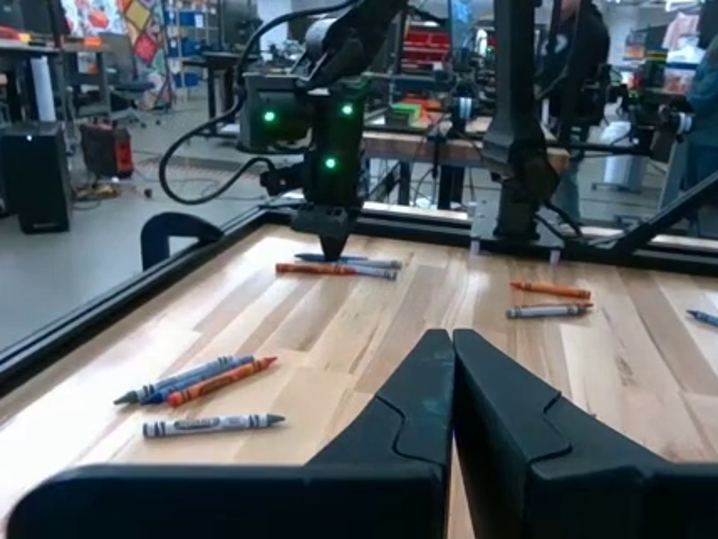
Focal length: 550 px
From the viewpoint of this photo, the spot at pixel (212, 156) is 528.6 cm away.
Relative to the camera, the spot at pixel (502, 450) sits at a depth of 6.9 cm.
The estimated depth of the spot at pixel (376, 293) from the camera is 60.3 cm.
Checking the spot at pixel (245, 101) against the spot at pixel (366, 365), the one with less depth is the spot at pixel (366, 365).
Looking through the camera, the spot at pixel (17, 494) is about 32.6 cm away.
